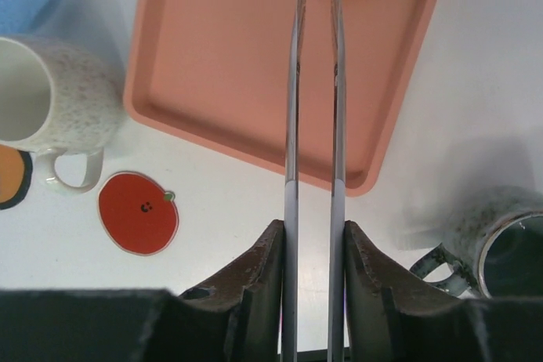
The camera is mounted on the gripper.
Q1. To centre the grey mug in the next shot, should the wrist yaw right or left?
A1. Right

Q2. Sharing only one half of the picture, left or right, which half would mostly show the grey mug?
A2. Right

